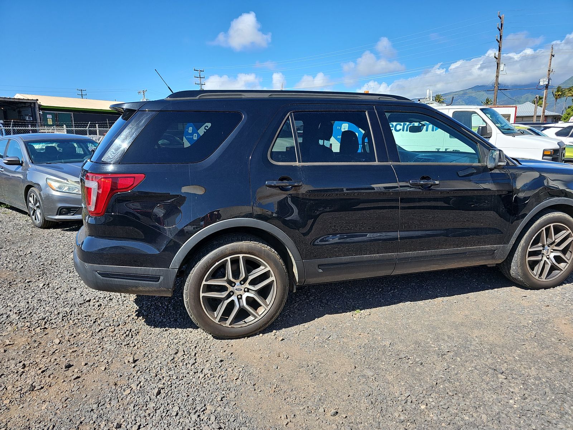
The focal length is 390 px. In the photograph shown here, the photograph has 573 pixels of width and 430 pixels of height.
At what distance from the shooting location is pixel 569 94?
6525cm

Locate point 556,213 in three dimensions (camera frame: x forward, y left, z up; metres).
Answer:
(3.94, -2.73, 0.02)

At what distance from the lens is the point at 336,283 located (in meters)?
4.31

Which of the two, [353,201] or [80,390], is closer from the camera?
[80,390]

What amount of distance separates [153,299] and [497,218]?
3.47 m

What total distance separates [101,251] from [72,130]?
125 feet

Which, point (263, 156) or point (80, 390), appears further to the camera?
point (263, 156)

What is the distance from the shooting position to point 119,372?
2.72m

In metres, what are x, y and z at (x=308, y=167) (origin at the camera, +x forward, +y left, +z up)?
(3.18, -0.18, 0.38)

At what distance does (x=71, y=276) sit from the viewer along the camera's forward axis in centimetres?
445

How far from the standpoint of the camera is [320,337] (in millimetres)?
3205

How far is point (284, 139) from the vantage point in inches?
125

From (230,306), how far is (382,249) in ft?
4.54

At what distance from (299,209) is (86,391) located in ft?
6.34

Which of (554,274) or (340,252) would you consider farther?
(554,274)

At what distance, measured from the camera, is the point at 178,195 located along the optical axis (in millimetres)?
2887

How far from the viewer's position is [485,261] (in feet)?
12.5

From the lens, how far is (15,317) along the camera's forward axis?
349cm

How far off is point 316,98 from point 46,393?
2948 millimetres

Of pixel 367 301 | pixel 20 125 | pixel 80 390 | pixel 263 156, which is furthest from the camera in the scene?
pixel 20 125

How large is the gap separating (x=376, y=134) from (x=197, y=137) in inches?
60.8

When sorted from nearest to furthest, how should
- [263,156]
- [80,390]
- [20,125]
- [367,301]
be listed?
[80,390] → [263,156] → [367,301] → [20,125]

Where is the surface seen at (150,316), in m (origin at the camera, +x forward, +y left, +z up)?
(3.57, 1.25, -0.93)
